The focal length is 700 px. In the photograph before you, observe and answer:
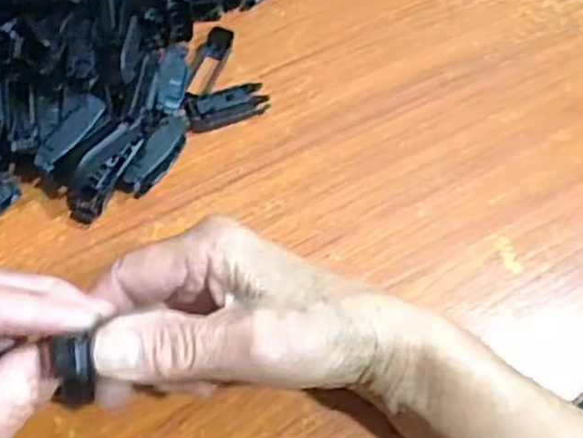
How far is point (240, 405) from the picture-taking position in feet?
1.08

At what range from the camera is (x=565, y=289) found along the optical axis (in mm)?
373

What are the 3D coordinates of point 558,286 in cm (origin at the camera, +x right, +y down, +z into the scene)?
(13.4, 3.3, 37.3)

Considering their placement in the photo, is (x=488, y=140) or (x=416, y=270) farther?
(x=488, y=140)

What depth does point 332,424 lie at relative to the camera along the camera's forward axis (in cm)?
33.0

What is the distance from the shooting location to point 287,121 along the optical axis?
40.5 centimetres

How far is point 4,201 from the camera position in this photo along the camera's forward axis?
360mm

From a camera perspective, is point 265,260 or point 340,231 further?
point 340,231

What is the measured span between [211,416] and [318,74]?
0.693 ft

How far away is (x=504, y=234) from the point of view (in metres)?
0.39

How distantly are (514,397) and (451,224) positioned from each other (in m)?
0.12

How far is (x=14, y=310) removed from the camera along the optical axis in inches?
9.48

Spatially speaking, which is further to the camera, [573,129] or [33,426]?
[573,129]

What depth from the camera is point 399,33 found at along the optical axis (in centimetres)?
44.8

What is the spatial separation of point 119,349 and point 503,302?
20.5cm

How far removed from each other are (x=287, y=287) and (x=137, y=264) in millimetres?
62

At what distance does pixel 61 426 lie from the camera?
315 millimetres

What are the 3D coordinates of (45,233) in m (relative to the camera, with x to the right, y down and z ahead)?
(-0.131, 0.008, 0.360)

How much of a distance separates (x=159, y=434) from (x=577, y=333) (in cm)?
20.8

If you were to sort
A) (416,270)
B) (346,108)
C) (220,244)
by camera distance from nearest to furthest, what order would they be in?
(220,244) → (416,270) → (346,108)

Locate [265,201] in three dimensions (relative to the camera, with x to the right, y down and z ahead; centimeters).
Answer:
(-1.5, -1.0, 38.1)

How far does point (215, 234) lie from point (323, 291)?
0.158 ft

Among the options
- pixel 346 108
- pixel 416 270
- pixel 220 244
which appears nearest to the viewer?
pixel 220 244
